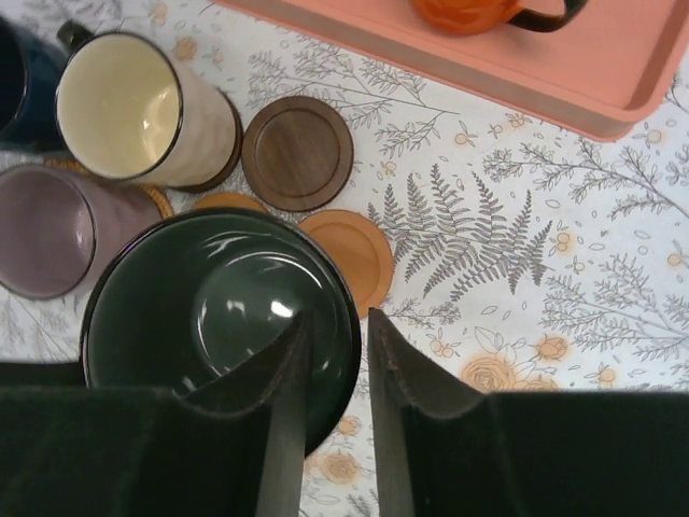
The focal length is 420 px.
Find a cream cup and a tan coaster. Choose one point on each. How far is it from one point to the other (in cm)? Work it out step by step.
Cream cup: pixel (118, 102), depth ~ 30.4 cm
Tan coaster: pixel (350, 253), depth ~ 33.1 cm
Offset in the image plane ~ 20.0 cm
Depth offset = 33.1 - 30.4 = 2.7 cm
Distance = sqrt(offset in the image plane**2 + depth offset**2) = sqrt(20.0**2 + 2.7**2) = 20.2 cm
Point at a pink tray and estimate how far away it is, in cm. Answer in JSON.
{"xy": [603, 75], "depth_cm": 28.5}
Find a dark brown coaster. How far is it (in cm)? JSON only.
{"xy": [298, 153], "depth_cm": 33.0}
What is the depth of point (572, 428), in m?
0.032
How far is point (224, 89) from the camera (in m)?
0.340
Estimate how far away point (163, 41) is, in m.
0.345
